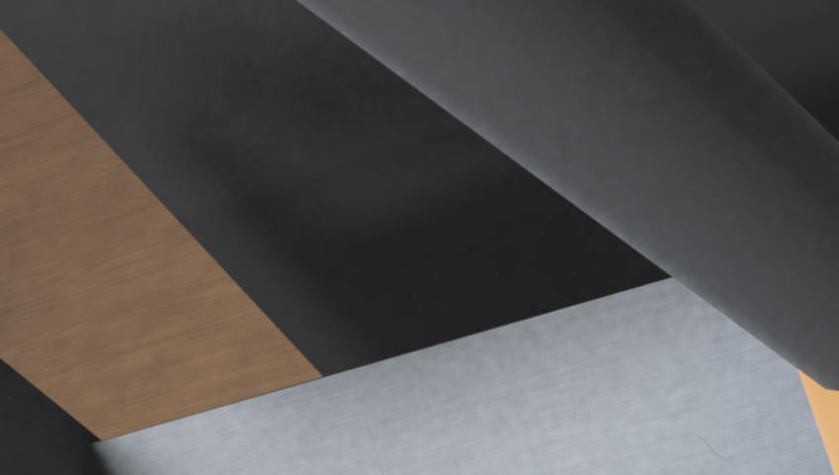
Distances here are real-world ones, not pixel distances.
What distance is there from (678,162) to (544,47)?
5.9 cm

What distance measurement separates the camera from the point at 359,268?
3.974 feet

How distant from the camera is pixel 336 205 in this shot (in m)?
1.148

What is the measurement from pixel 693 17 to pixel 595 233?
0.794 meters

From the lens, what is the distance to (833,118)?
3.653ft

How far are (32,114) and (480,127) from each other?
2.073m

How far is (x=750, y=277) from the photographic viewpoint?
0.453 m

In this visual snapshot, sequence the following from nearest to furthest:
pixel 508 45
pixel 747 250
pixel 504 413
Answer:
pixel 508 45
pixel 747 250
pixel 504 413

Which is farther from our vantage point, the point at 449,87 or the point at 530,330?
the point at 530,330

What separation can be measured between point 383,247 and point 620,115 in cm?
80.4

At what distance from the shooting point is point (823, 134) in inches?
18.06

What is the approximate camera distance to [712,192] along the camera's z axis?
422 millimetres

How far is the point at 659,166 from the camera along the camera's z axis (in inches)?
16.14

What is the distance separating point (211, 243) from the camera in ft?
3.847

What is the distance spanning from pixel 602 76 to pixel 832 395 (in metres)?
0.192

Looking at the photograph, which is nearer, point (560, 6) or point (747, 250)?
point (560, 6)

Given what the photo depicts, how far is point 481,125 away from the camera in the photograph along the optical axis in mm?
398

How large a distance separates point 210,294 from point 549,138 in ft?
5.592

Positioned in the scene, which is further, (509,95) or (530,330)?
(530,330)

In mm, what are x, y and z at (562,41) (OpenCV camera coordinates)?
(32, -44, 372)

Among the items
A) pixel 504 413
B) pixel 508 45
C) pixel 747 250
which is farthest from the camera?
pixel 504 413

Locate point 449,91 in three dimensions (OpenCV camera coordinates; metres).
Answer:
(0.007, -0.034, 0.381)

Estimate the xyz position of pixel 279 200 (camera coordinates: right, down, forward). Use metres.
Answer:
(-0.096, -0.025, 1.138)
